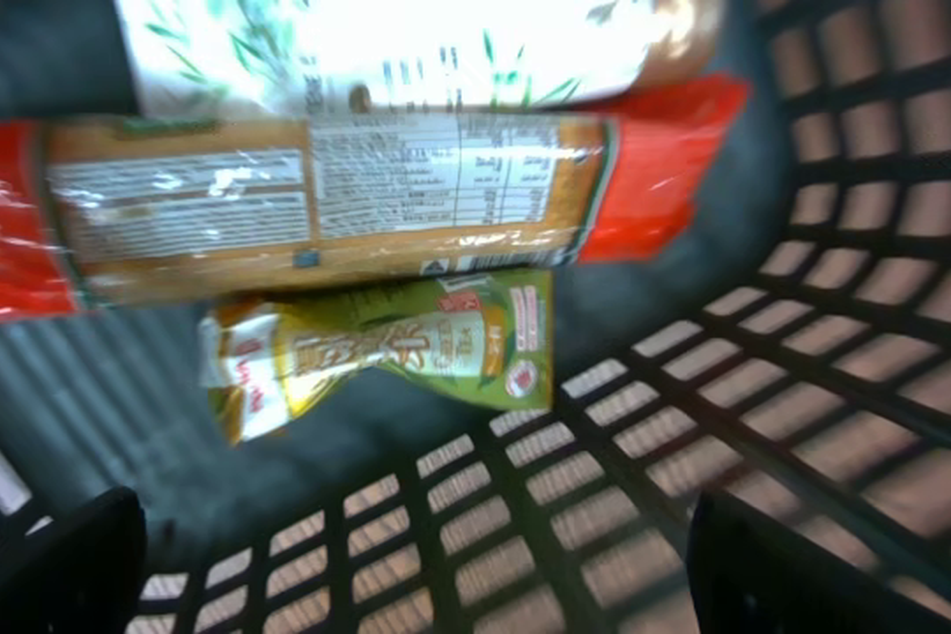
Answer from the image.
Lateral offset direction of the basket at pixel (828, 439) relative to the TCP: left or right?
right

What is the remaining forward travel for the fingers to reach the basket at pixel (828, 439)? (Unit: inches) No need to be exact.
3 in

